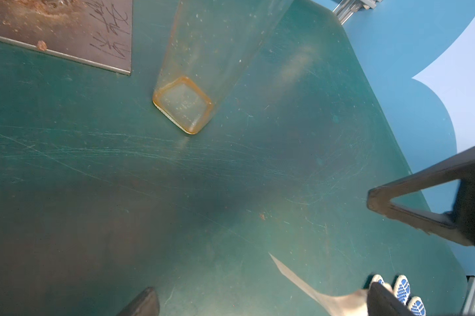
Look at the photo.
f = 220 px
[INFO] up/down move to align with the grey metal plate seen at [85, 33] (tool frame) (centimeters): up: 10
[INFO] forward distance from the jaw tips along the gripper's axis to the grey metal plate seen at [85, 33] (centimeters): 16
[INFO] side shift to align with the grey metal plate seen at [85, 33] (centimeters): left: 15
